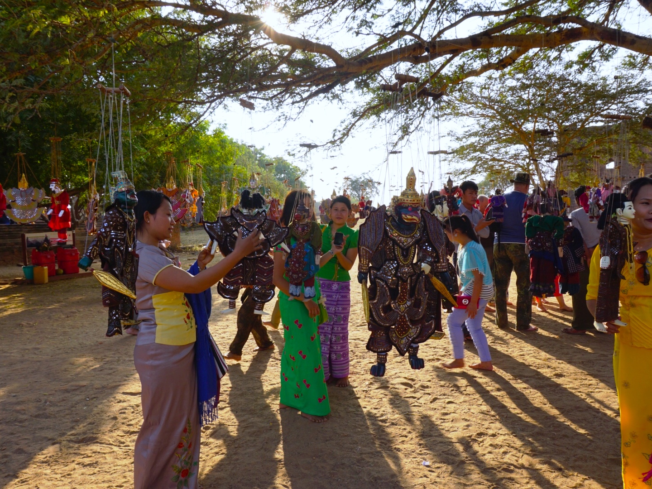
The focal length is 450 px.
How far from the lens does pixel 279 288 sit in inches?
155

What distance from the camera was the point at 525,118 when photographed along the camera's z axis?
43.5ft

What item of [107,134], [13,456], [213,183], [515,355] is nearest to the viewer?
[13,456]

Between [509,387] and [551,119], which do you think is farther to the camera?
[551,119]

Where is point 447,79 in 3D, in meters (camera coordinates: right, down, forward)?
(1.77, -2.42, 6.56)

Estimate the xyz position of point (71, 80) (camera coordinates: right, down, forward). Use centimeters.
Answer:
(-311, -200, 551)

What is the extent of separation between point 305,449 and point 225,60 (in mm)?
4753

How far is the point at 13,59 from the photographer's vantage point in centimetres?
529

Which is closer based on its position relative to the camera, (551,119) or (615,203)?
(615,203)

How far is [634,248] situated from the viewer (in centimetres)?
261

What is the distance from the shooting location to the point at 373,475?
3114mm

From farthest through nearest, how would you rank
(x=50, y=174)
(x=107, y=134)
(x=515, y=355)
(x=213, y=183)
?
1. (x=213, y=183)
2. (x=50, y=174)
3. (x=107, y=134)
4. (x=515, y=355)

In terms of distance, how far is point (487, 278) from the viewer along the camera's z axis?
4.95 m

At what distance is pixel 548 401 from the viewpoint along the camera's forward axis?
4218 millimetres

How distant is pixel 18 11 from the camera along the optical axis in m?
5.21

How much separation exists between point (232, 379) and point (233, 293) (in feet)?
4.31

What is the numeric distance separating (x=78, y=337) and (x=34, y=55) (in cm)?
415

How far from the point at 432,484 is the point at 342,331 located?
1760 mm

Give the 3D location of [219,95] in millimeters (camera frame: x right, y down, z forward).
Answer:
(-1372, -1922, 5822)

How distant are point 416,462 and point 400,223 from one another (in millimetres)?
1828

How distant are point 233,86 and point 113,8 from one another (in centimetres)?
154

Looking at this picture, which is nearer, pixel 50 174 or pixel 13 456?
pixel 13 456

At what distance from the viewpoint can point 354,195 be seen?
8.22 m
